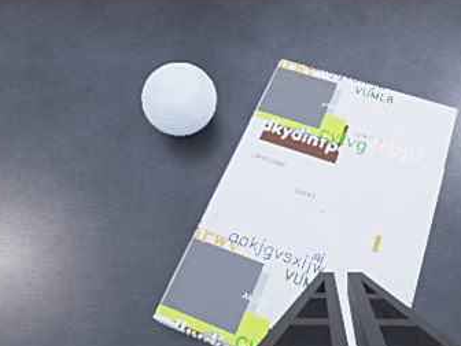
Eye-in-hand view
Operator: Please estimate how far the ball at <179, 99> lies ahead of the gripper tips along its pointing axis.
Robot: That'd be 21.1 centimetres.
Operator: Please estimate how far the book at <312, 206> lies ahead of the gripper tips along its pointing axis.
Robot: That'd be 19.9 centimetres.
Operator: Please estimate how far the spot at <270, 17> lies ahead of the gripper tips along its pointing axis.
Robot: That'd be 32.5 centimetres.
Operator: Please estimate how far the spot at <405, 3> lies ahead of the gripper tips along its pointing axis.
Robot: That'd be 33.5 centimetres.
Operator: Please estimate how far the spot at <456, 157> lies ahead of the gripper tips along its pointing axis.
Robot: That'd be 24.3 centimetres.
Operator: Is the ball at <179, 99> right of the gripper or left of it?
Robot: That's left.
